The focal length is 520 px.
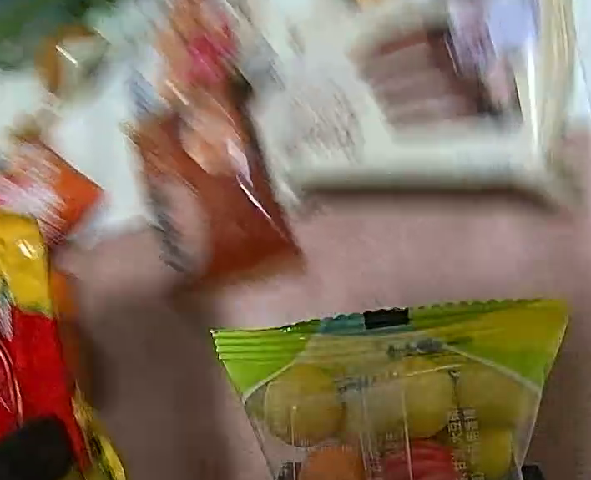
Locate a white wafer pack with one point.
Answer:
[413,111]

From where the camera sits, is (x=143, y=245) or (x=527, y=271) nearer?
(x=527, y=271)

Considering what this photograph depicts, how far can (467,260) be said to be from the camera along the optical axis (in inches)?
7.36

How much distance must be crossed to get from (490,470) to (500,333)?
28 millimetres

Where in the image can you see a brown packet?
(212, 194)

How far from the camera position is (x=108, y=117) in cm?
29.3

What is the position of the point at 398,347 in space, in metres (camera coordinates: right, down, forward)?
(0.021, 0.022, 0.102)

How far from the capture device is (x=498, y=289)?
0.178 meters

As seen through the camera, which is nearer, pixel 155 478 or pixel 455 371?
pixel 455 371

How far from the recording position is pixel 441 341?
0.100 metres

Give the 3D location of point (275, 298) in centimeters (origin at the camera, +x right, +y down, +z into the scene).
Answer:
(-0.9, 2.5, 22.3)

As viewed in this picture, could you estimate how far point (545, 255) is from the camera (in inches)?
6.78

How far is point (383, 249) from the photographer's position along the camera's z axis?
8.05 inches

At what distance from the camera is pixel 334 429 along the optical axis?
9.8 centimetres

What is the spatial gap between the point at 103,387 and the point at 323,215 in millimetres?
155

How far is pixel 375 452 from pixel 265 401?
0.086ft

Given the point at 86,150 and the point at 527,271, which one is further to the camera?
the point at 86,150

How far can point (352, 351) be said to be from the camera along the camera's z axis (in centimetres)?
10.4

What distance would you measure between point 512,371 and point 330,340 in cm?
3.8
